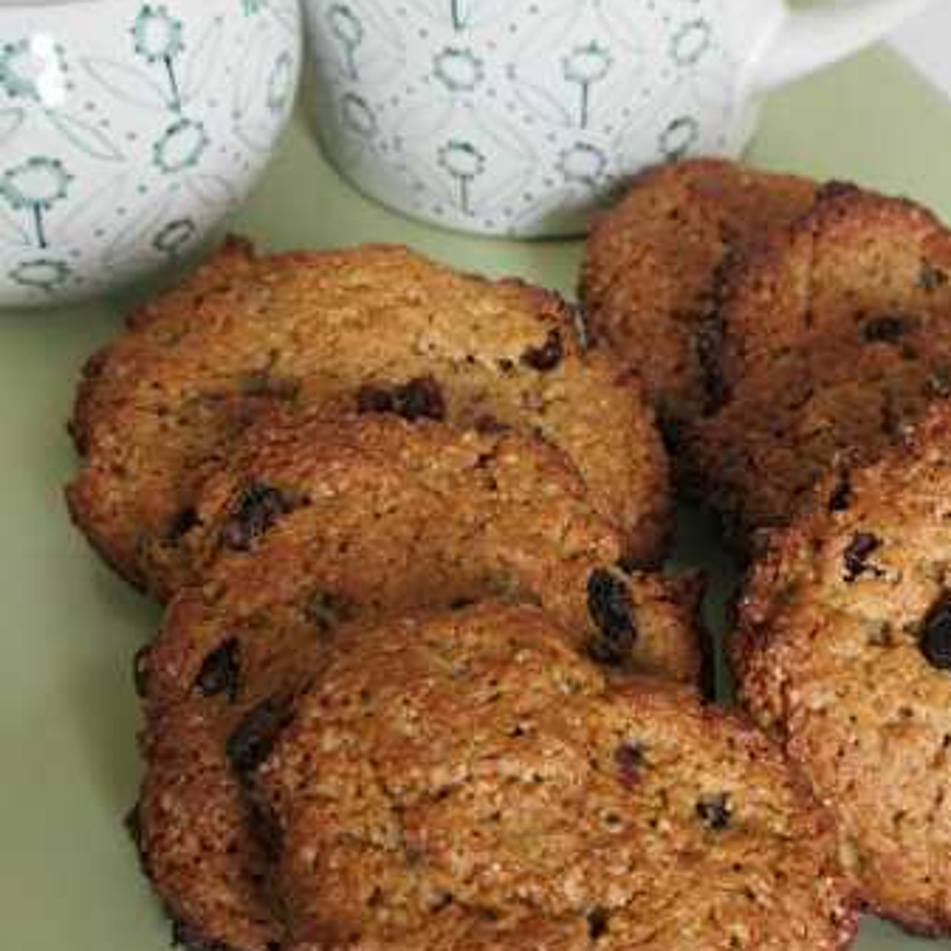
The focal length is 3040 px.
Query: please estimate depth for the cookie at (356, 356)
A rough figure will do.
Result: 39 centimetres.
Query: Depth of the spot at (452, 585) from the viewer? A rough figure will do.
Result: Depth: 36 centimetres.
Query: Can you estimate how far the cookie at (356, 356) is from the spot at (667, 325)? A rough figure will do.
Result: My estimate is 5 centimetres.
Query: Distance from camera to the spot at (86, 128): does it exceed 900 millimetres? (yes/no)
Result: no
